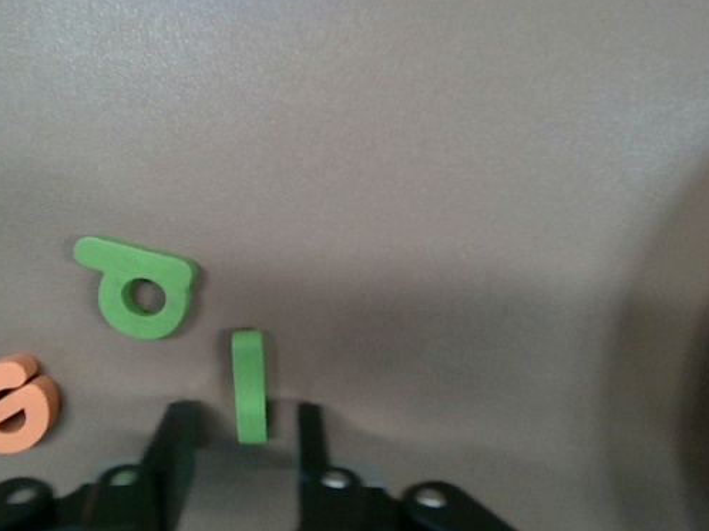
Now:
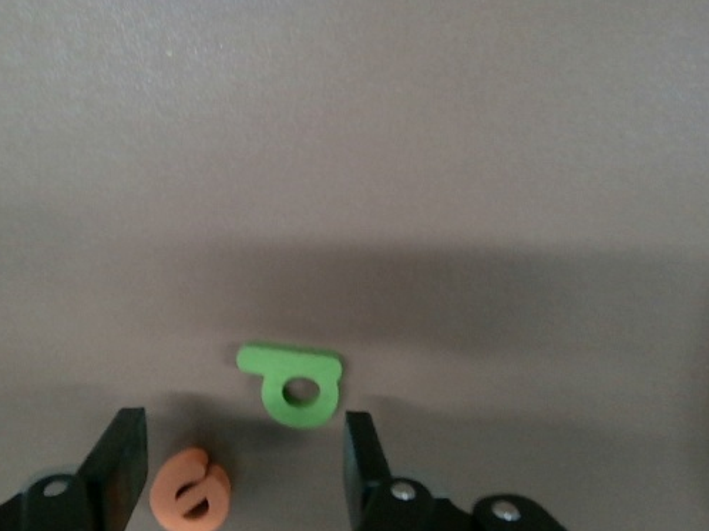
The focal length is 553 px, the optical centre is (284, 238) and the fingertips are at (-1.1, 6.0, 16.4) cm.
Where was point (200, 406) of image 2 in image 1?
[30, 303]
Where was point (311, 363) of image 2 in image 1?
[159, 264]
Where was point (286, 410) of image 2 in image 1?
[125, 316]
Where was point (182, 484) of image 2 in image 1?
out of view
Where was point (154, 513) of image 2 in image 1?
out of view
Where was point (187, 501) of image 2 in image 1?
[0, 410]
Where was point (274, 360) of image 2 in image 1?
[116, 256]
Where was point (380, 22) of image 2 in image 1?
out of view
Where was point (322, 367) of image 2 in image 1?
[170, 271]
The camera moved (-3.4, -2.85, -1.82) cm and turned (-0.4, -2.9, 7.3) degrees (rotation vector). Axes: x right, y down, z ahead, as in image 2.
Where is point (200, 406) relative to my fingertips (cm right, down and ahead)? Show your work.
In image 1: (30, 303)
Lens distortion: small
Without the rotation = (30, 303) rotated by (0.4, 2.9, -7.3) degrees = (73, 327)
Disparity in x = 73 - 200 = -127 px
Pixels from centre = 73 - 284 = -211 px
Depth = (focal length * move right - pixels from centre * move ahead) / disparity = (553 * (-3.4) - (-211) * (-1.82)) / (-127) = (-1880.2 - 384.02) / (-127) = -2264.22 / (-127) = 17.8 cm
Right of the camera = (x - centre x) * depth / focal length = (200 - 284) * 17.8 / 553 = -2.7 cm
Down from the camera = (y - centre y) * depth / focal length = (406 - 238) * 17.8 / 553 = 5.4 cm
Offset = (right, down, depth) - fingertips = (-2.7, 5.4, 17.8) - (-1.1, 6.0, 16.4) = (-1.6, -0.6, 1.4) cm
Would closing now pinch that exact spot? maybe
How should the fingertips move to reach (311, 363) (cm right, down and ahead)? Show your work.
In image 1: (159, 264)
Lens distortion: small
Without the rotation = (159, 264) rotated by (0.4, 2.9, -7.3) degrees = (192, 274)
Disparity in x = 192 - 311 = -119 px
Pixels from centre = 192 - 284 = -92 px
Depth = (focal length * move right - pixels from centre * move ahead) / disparity = (553 * (-3.4) - (-92) * (-1.82)) / (-119) = (-1880.2 - 167.44) / (-119) = -2047.64 / (-119) = 17.2 cm
Right of the camera = (x - centre x) * depth / focal length = (311 - 284) * 17.2 / 553 = 0.8 cm
Down from the camera = (y - centre y) * depth / focal length = (363 - 238) * 17.2 / 553 = 3.9 cm
Offset = (right, down, depth) - fingertips = (0.8, 3.9, 17.2) - (-1.1, 6.0, 16.4) = (1.9, -2.1, 0.8) cm
Would closing now pinch that exact spot? no
